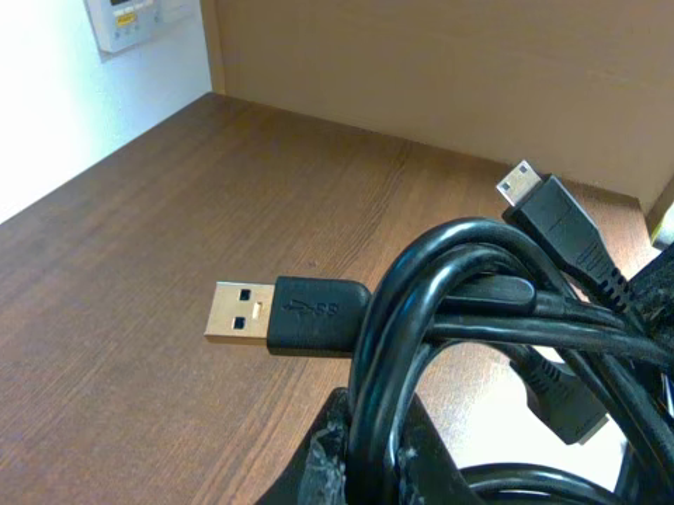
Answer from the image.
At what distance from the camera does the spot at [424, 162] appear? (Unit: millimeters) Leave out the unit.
767
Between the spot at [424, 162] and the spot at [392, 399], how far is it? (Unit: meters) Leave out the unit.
0.724
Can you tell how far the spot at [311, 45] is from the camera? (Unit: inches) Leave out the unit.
31.1
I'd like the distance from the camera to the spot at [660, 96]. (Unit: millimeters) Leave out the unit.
620
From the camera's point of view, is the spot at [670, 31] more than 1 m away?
no
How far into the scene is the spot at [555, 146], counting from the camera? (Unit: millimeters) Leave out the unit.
727
